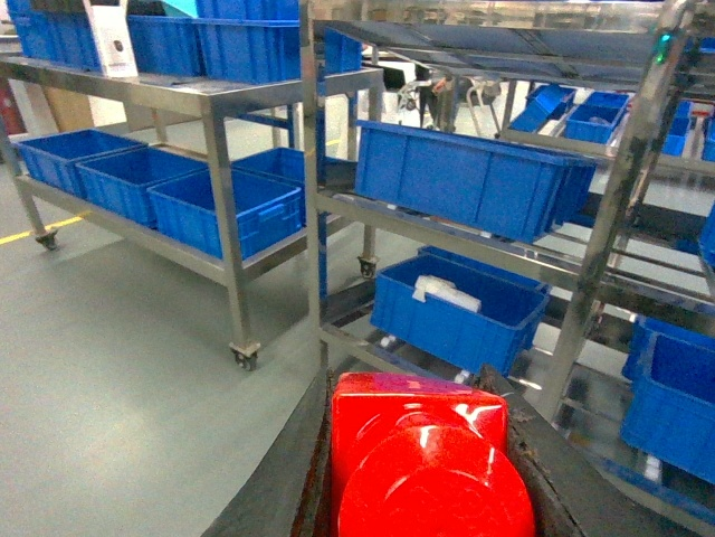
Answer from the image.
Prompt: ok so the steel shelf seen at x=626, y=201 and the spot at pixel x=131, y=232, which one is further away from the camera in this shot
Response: spot at pixel x=131, y=232

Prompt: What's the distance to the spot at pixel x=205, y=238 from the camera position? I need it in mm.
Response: 1427

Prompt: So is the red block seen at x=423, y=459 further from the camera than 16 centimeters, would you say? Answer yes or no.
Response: No.

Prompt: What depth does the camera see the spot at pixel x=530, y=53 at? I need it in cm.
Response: 91.5

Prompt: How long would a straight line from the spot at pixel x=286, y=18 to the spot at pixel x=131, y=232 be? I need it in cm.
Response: 90.1

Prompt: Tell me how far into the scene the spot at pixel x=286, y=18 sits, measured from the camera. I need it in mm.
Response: 1292

